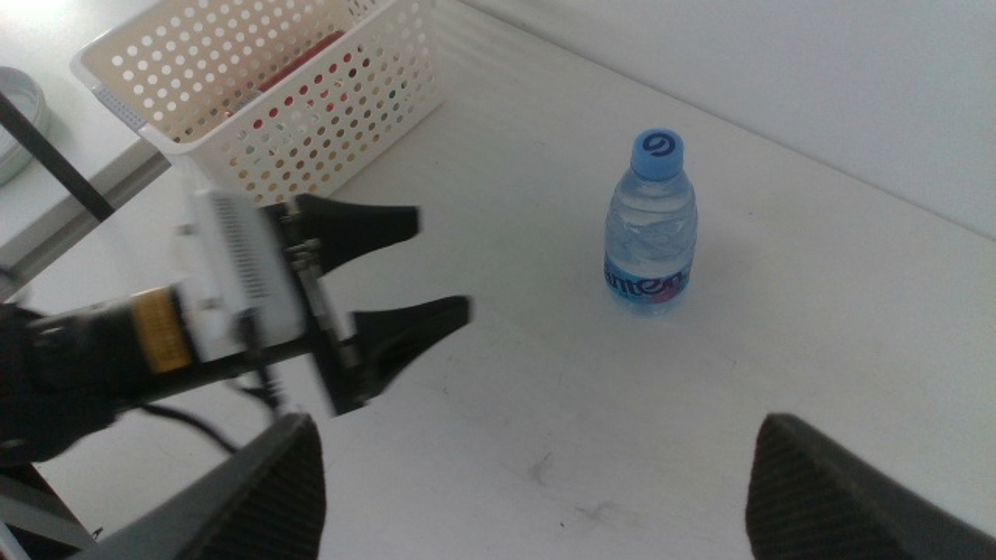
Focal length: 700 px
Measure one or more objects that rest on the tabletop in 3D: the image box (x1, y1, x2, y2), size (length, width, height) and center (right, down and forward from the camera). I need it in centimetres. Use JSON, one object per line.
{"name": "clear plastic water bottle", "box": [604, 129, 697, 314], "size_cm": [5.8, 3.4, 17.2], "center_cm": [10.6, -2.7, 49.2]}

